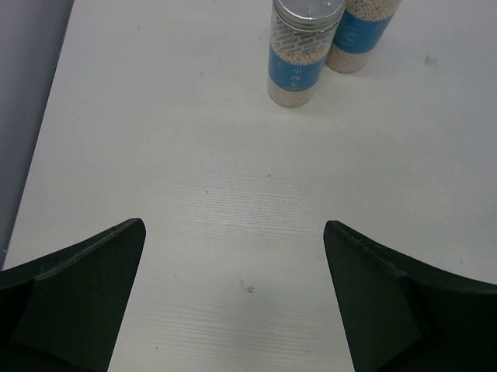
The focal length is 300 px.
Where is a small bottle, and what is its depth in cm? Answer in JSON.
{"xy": [304, 26], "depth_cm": 23.1}
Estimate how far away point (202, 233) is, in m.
0.339
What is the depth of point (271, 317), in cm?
31.9
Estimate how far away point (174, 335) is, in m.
0.319
